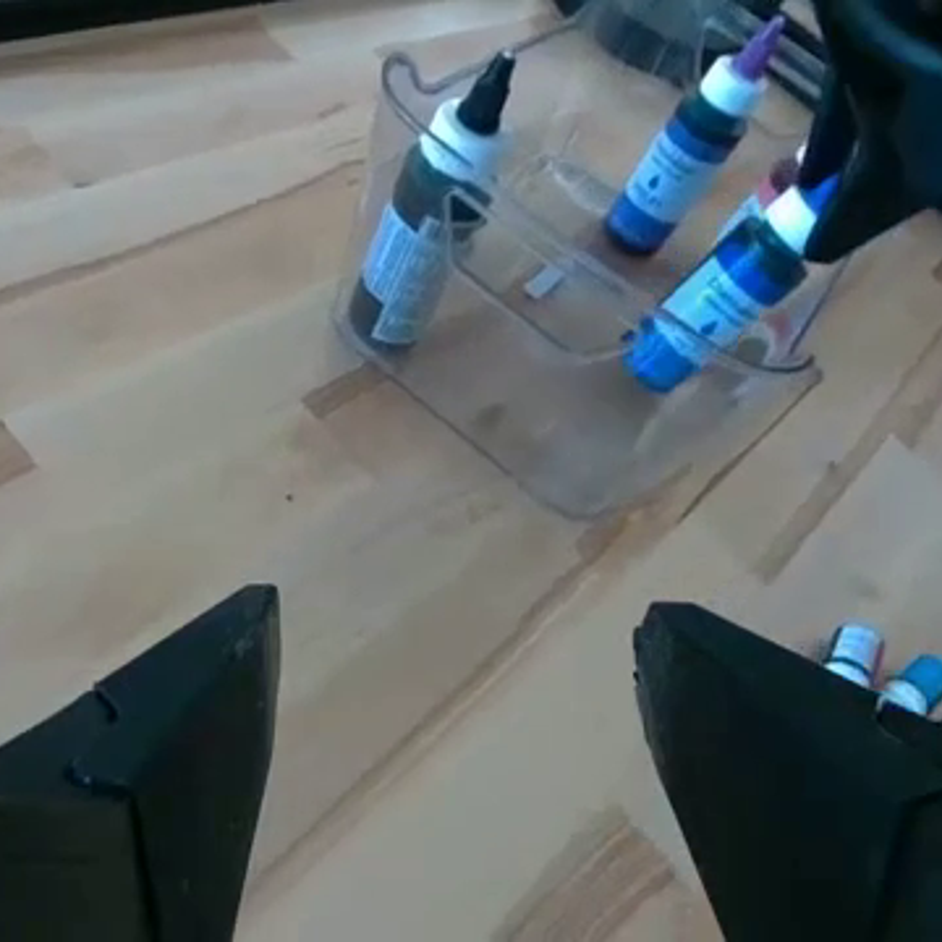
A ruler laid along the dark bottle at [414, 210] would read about 0.117 metres.
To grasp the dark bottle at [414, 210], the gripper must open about 0.033 metres.
